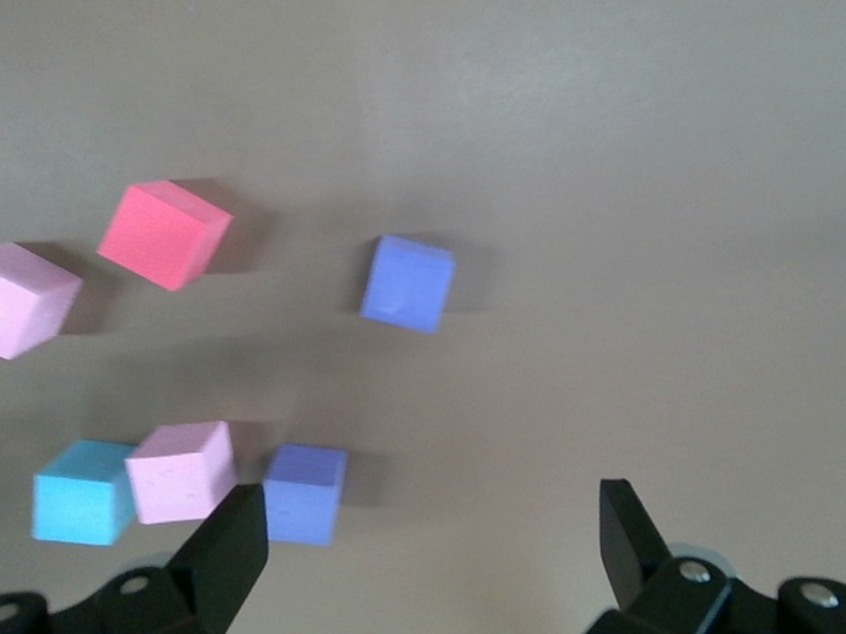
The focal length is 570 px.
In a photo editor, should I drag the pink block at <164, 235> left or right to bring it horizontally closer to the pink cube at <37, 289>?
left
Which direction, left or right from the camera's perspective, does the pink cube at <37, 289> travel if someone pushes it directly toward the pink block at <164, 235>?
right
